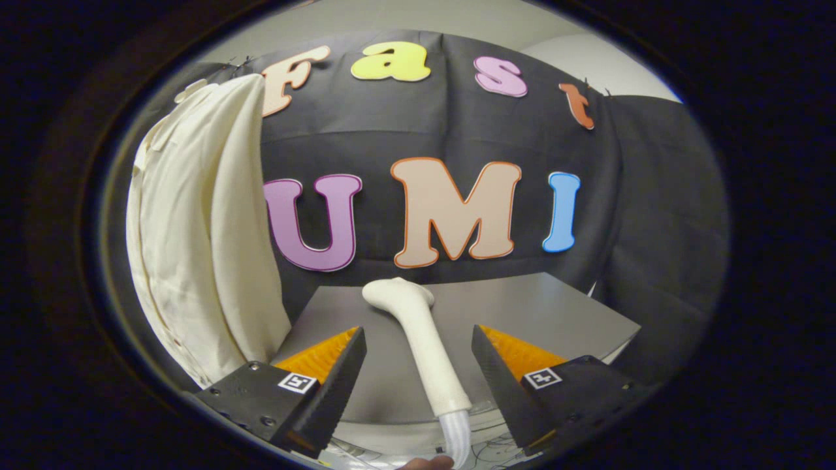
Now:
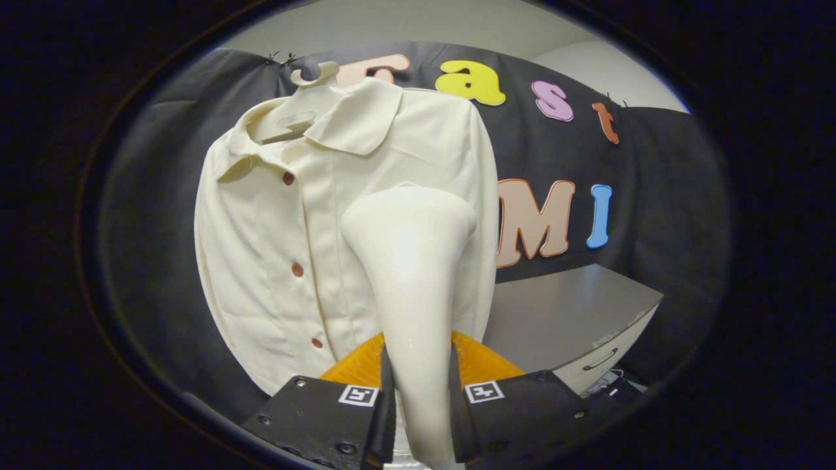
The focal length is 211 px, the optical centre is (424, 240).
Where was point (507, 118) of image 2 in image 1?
[429, 91]
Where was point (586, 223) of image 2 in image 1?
[540, 220]
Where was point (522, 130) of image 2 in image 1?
[448, 104]
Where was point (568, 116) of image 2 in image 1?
[519, 91]
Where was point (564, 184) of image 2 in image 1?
[503, 166]
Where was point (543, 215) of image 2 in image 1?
[469, 204]
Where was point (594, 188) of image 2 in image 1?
[553, 176]
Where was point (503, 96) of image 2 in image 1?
[427, 71]
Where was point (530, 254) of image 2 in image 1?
[454, 255]
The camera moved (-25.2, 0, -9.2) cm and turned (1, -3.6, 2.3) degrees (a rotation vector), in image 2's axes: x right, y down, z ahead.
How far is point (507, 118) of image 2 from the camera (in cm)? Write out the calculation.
Match in image 1: (429, 91)
Lens distortion: too large to triangulate
Estimated depth ≈ 53.3 cm
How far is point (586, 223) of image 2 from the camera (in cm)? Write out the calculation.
Match in image 1: (540, 220)
Lens distortion: too large to triangulate
Estimated depth ≈ 64.6 cm
